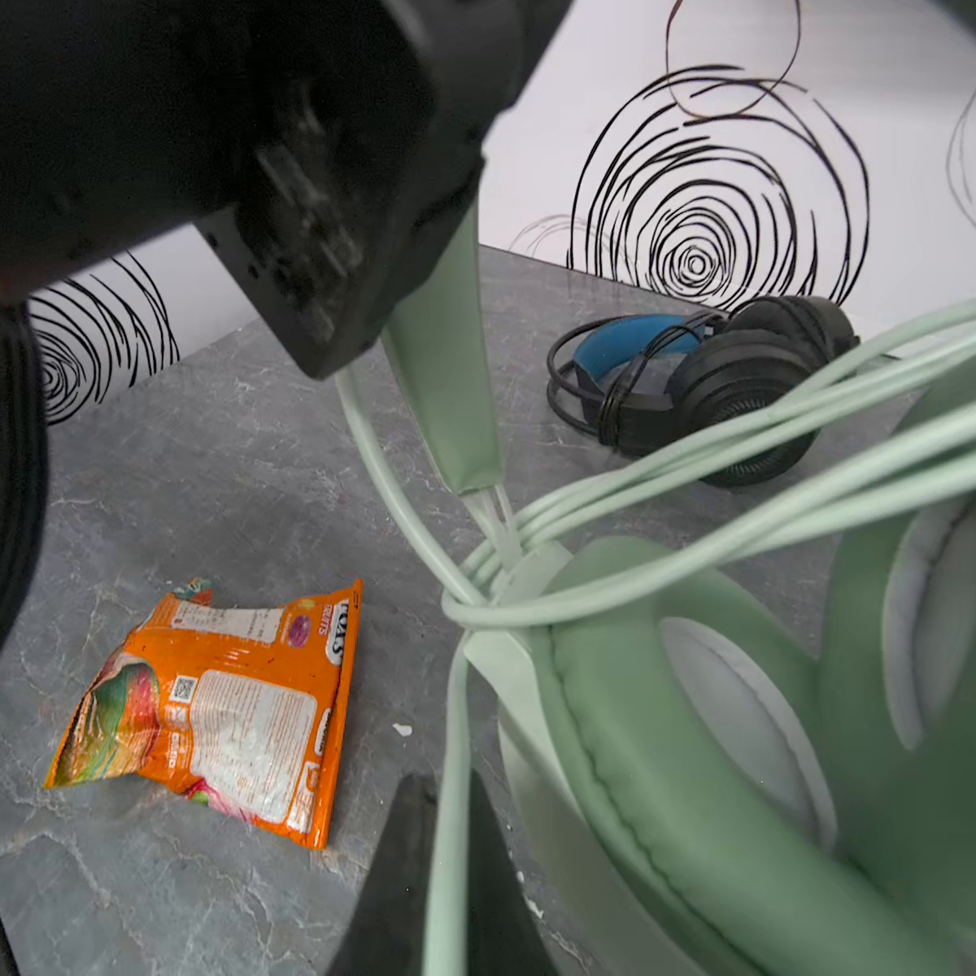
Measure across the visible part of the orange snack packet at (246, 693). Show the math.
Physical size ≈ 13.2 cm
Endpoints: (107, 661), (344, 716)
Size in the image = √((344 - 107)² + (716 - 661)²) = 243 px
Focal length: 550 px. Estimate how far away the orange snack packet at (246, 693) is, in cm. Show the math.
Depth = focal length · physical size / size in the image = 550 · 13.2 / 243 = 29.9 cm
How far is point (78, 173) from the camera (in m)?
0.06
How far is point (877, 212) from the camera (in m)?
0.49
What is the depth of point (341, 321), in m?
0.08
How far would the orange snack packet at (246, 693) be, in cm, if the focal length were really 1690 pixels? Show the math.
Depth = focal length · physical size / size in the image = 1690 · 13.2 / 243 = 91.8 cm
